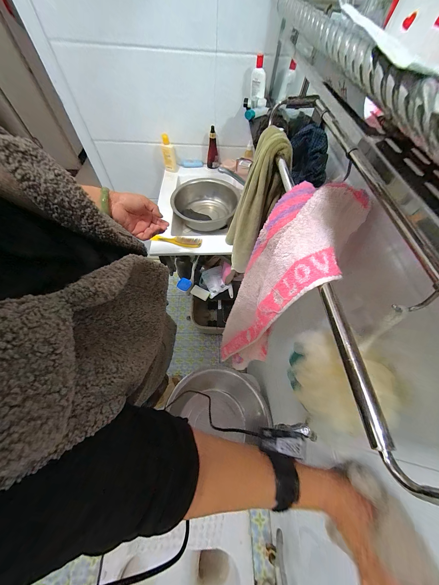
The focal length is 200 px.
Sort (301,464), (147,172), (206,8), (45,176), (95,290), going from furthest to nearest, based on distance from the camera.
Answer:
1. (147,172)
2. (206,8)
3. (301,464)
4. (45,176)
5. (95,290)

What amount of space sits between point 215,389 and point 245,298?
62.5 cm

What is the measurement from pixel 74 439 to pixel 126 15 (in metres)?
1.11

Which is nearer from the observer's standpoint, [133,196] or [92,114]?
[133,196]

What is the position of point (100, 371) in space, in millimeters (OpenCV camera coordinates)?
(-101, 67, 170)

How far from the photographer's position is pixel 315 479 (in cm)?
30.9

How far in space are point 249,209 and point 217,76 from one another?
0.71 metres

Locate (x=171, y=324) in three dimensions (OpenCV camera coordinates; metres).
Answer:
(-0.132, 0.090, 0.557)

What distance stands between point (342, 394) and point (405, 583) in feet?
0.69

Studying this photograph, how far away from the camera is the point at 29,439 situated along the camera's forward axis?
4.22 inches

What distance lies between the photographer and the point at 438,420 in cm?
21.0

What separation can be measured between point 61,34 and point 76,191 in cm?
93.3

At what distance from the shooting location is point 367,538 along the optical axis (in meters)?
0.25

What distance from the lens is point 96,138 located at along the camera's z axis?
0.91 metres

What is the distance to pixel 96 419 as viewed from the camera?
6.25 inches

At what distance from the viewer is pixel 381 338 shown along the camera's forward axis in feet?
0.92

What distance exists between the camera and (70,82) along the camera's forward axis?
747 millimetres

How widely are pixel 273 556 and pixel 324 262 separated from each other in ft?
3.14

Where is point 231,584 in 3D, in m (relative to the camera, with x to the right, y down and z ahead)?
(0.046, 1.101, 0.756)

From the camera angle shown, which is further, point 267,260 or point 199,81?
point 199,81

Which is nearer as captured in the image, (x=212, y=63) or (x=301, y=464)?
(x=301, y=464)

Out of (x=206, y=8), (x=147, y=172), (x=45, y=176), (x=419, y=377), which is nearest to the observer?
(x=45, y=176)

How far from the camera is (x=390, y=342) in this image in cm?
27.0
